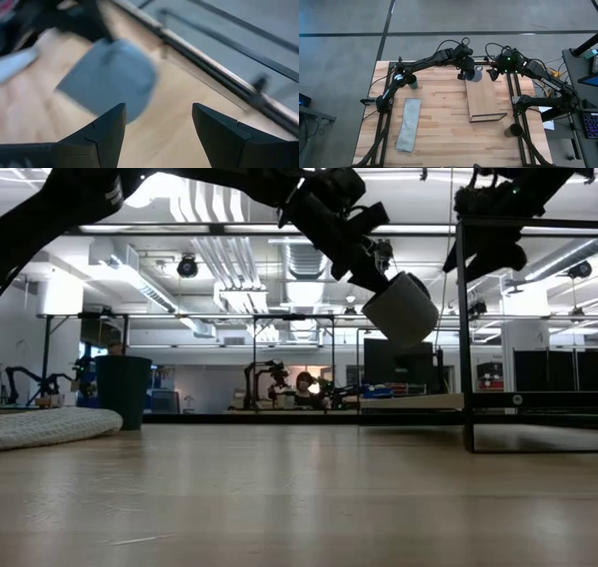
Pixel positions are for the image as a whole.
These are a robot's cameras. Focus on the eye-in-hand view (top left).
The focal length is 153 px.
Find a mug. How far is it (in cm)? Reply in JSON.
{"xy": [111, 80], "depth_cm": 15.3}
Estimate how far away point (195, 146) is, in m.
0.268
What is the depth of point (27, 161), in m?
0.035
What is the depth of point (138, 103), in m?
0.169
